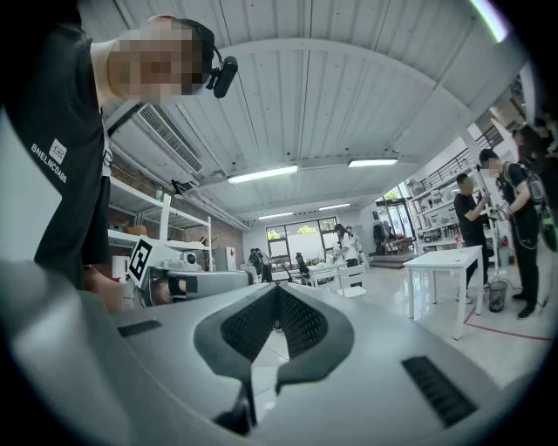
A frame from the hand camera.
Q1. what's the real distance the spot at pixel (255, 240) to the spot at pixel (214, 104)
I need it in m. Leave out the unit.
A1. 4.456

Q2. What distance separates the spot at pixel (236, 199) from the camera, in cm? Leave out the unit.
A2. 361.5

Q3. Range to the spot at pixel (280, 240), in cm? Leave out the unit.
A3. 492.9

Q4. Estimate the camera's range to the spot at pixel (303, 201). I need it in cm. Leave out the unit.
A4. 410.9

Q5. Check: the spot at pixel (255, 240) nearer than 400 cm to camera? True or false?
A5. False.

